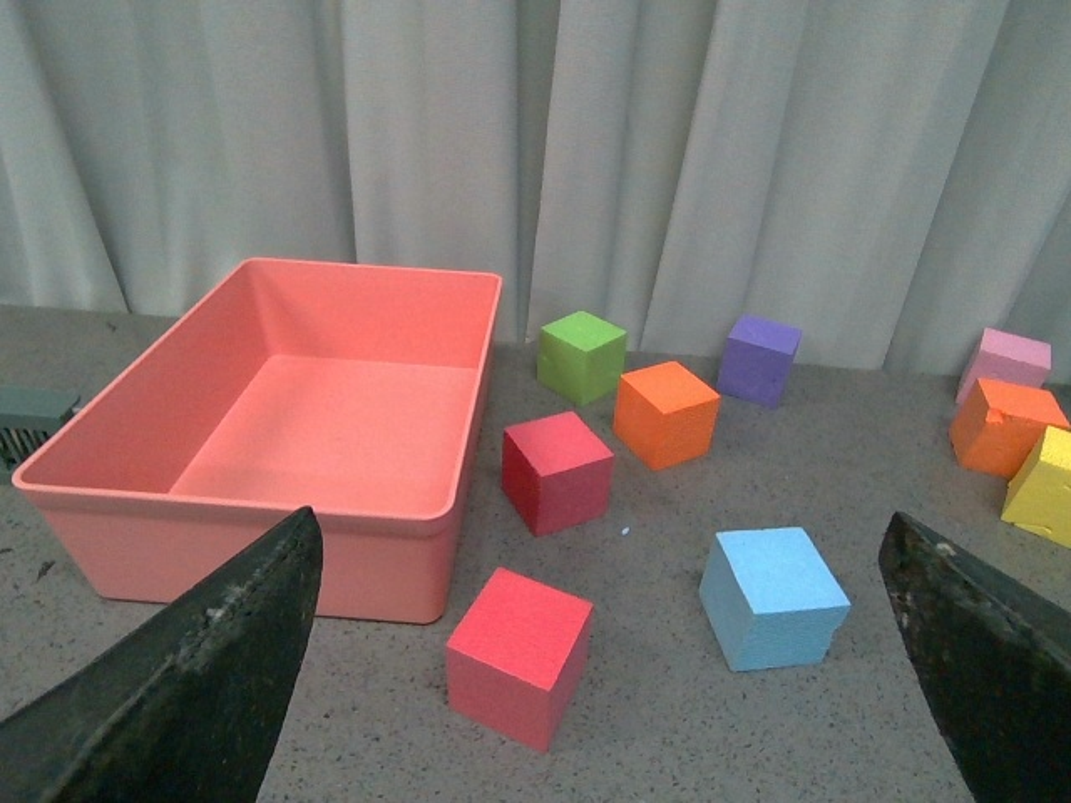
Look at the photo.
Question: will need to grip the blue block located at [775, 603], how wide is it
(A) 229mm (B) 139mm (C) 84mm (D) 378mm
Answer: C

